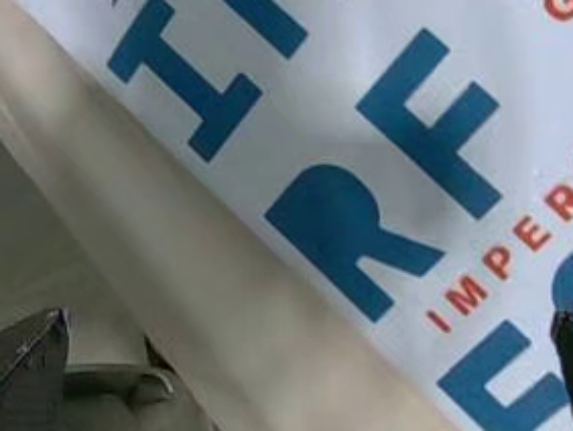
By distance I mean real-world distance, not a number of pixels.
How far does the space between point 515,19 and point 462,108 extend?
0.95 inches

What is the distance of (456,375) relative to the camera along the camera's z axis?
200 mm

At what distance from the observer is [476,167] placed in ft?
0.656

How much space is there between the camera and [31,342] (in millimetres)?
96

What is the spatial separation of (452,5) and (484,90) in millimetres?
22

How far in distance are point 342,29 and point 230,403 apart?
0.099 meters

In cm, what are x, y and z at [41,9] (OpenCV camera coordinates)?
(-6.4, -5.4, 21.2)

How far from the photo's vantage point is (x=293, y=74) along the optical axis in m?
0.204

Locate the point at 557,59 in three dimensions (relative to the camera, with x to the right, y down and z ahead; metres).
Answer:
(0.064, -0.037, 0.198)

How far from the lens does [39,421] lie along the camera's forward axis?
0.095 m

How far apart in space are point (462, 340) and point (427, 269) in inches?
0.74

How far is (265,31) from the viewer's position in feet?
0.675

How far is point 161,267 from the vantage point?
0.210 m

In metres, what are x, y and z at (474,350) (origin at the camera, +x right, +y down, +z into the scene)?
(0.045, 0.032, 0.200)

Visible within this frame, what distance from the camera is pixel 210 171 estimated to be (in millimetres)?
206

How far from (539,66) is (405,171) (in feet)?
0.130

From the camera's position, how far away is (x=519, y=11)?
199 millimetres

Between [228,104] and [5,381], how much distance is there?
5.11 inches
